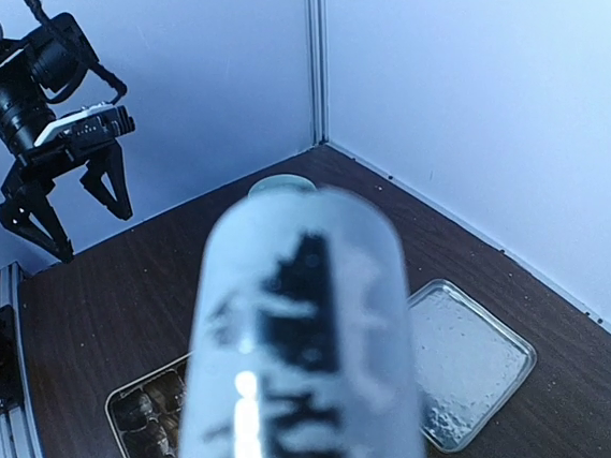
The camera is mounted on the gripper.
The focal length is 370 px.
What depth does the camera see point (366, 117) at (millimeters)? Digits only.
708
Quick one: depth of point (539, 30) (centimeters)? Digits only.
35.8
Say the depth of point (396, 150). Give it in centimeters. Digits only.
67.9
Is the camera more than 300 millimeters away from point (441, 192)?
Yes
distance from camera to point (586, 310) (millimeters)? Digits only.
443
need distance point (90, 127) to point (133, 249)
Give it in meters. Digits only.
0.363
